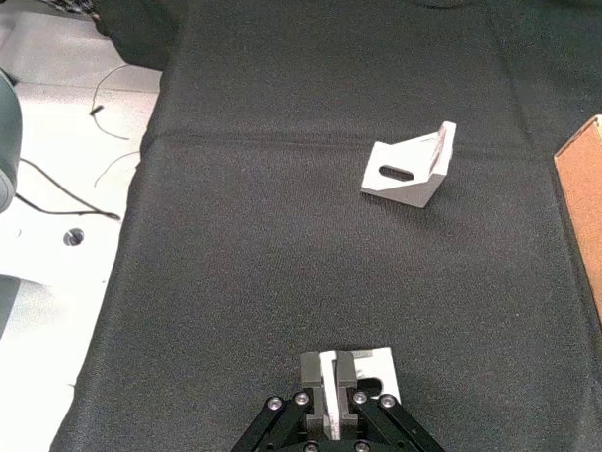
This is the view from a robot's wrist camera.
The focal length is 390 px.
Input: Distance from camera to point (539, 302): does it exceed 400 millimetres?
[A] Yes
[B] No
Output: B
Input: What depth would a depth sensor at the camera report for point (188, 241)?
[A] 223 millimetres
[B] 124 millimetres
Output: A
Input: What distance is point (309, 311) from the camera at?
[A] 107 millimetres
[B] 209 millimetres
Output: B
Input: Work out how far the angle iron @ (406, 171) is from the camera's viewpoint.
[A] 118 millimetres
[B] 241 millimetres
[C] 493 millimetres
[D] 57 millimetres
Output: B
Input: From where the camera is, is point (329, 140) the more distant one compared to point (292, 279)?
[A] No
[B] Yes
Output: B
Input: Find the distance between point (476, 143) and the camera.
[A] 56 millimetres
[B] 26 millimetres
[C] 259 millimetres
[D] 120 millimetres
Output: C
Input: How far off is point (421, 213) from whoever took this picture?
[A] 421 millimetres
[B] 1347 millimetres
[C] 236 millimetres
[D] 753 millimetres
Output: C
